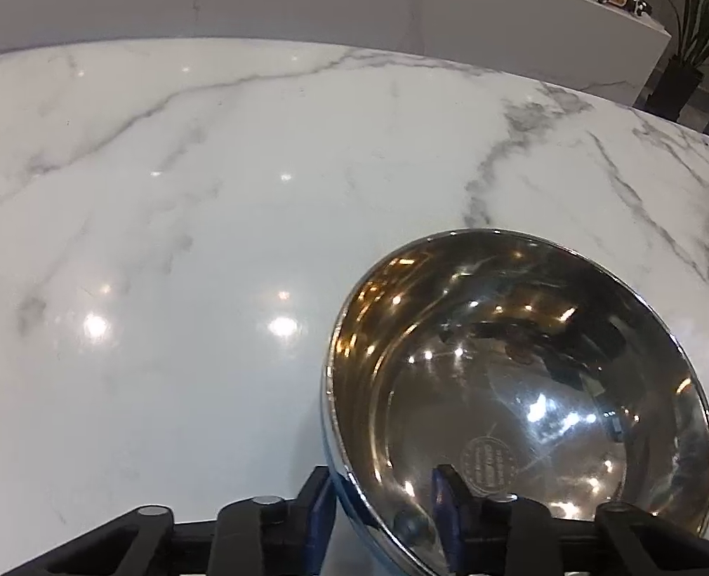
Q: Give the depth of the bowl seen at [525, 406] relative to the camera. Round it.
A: 17 cm.
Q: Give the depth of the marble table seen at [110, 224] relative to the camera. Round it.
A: 24 cm.
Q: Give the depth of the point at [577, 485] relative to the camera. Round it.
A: 15 cm.
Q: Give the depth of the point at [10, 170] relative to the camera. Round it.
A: 26 cm.
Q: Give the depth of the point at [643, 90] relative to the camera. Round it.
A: 150 cm.
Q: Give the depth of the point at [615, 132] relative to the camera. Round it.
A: 41 cm.
